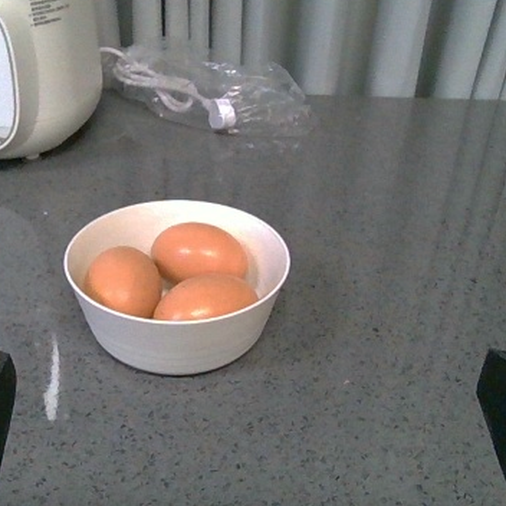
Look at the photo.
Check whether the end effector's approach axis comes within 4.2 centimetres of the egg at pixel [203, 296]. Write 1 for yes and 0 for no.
0
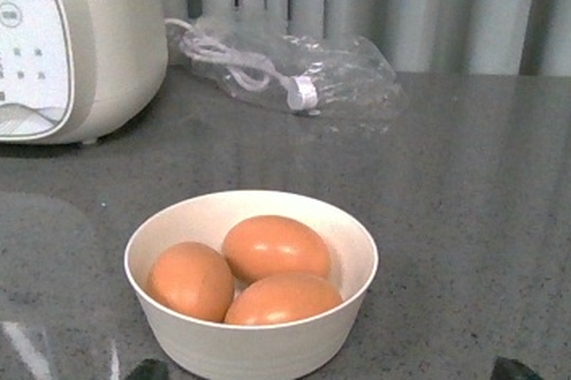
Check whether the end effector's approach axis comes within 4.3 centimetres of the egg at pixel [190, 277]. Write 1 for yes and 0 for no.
0
